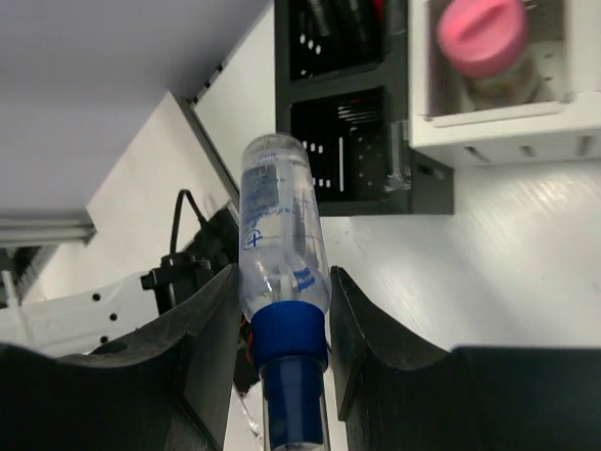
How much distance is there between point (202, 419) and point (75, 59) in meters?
0.494

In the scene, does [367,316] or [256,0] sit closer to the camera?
[367,316]

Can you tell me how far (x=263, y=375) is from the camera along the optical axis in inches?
4.26

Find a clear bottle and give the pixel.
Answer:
(280, 237)

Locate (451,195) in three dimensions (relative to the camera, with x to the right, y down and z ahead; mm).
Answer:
(133, -26, 352)

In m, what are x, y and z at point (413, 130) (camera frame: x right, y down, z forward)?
(0.071, -0.060, 0.252)

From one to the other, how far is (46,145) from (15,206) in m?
0.131

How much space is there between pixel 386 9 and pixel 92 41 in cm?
35.1

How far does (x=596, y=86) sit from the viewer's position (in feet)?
0.656

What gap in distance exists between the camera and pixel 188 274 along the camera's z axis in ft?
1.237

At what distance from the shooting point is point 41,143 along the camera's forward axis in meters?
0.530

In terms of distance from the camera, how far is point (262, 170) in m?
0.152

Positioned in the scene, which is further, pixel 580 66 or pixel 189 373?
pixel 580 66

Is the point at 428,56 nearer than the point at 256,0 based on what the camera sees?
Yes

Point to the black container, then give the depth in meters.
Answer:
(349, 155), 0.391 meters

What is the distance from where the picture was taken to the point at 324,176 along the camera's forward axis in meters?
0.354

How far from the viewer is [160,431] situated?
65 millimetres

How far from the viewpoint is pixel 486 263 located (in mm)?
349

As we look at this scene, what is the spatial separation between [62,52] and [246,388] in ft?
1.468
